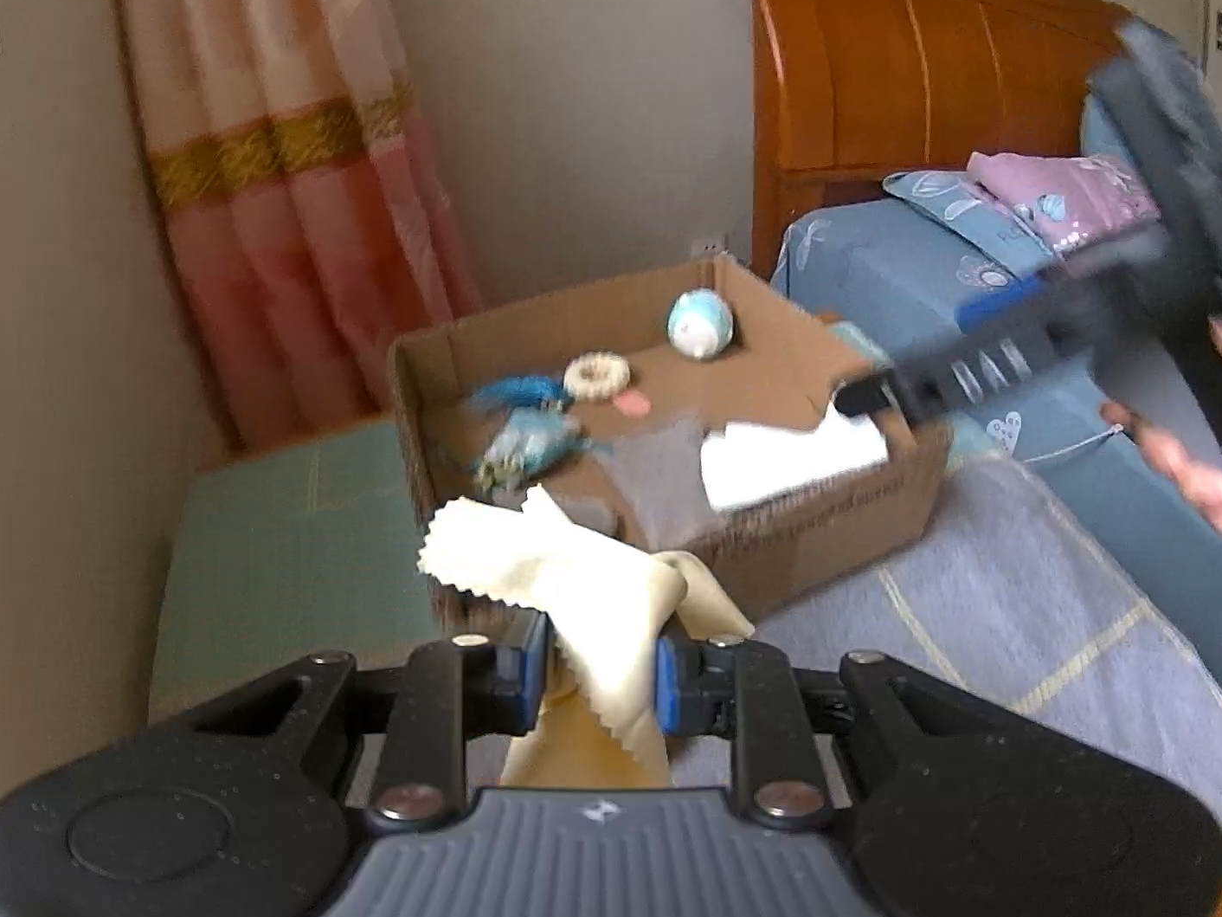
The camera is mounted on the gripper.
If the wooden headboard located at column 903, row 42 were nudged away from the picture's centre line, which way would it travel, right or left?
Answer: right
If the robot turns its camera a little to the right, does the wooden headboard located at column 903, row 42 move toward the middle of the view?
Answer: yes
